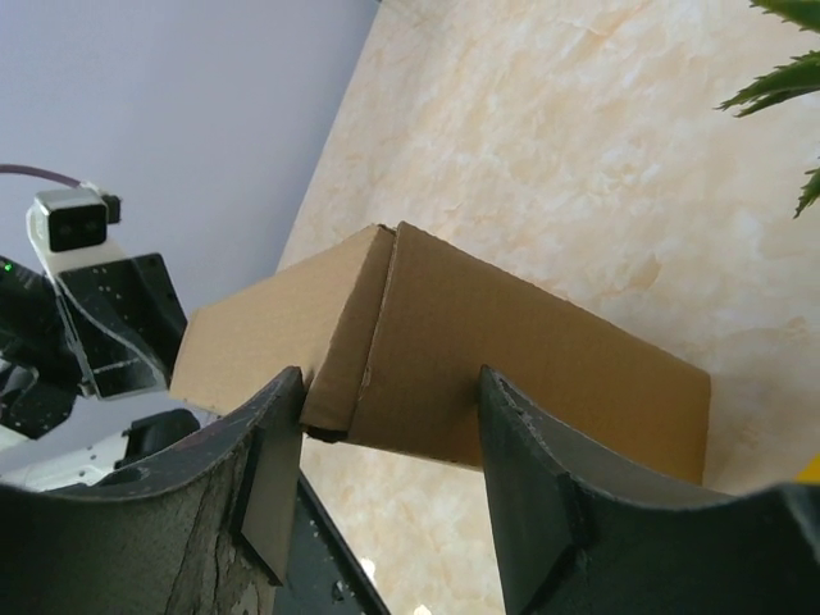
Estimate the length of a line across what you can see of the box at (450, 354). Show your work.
Actual size ≈ 6.0 cm
Edges: (430, 459), (470, 256)
Size in the image = sqrt((470 - 430)^2 + (459 - 256)^2) = 207 px
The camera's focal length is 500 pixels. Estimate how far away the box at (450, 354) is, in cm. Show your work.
Depth = focal length * actual size / size in the image = 500 * 6.0 / 207 = 14.5 cm
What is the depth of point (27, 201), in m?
0.719
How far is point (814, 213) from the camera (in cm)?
21.8
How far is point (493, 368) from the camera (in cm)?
15.3
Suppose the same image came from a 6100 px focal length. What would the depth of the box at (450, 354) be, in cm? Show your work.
Depth = focal length * actual size / size in the image = 6100 * 6.0 / 207 = 176.8 cm
